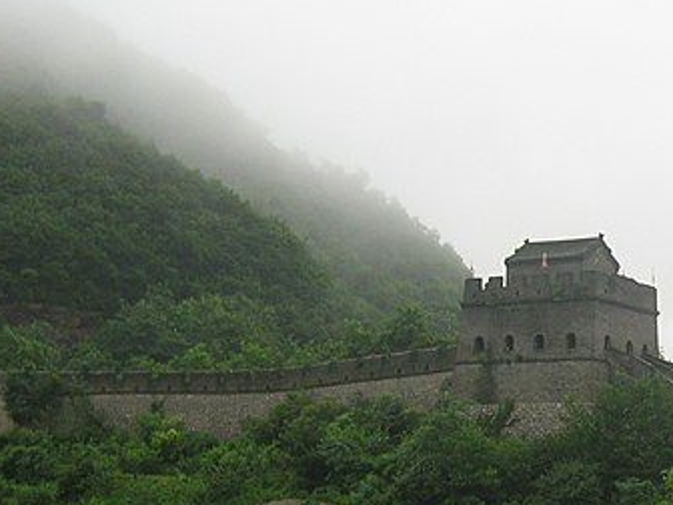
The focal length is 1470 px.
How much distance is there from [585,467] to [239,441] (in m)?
13.6

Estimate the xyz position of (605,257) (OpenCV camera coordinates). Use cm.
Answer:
(969, 15, 5257)

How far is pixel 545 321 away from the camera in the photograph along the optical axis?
4782 cm

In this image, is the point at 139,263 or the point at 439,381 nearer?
the point at 439,381

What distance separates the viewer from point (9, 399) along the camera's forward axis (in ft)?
169

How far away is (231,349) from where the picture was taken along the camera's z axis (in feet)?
211

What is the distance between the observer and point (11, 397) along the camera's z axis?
5152 centimetres

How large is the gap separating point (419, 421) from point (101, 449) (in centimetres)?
1106

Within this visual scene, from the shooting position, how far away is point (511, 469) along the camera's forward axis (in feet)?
131

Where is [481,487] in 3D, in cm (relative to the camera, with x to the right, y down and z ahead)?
(395, 644, 3983)

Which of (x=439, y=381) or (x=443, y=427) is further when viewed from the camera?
(x=439, y=381)

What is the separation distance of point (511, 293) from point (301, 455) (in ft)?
31.2

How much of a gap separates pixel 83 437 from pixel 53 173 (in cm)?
3253

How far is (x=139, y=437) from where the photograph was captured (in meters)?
50.0

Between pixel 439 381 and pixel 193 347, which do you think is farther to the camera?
pixel 193 347

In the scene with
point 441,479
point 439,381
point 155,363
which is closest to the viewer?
point 441,479

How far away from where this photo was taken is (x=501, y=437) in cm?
4372

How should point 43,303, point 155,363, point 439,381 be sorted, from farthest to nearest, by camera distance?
1. point 43,303
2. point 155,363
3. point 439,381

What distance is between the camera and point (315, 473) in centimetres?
4307

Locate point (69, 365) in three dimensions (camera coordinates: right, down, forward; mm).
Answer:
(-10483, 4510, 59195)

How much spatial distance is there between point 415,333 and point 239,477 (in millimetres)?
11837

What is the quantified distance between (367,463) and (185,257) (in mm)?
36175

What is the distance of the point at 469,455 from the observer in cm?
4028
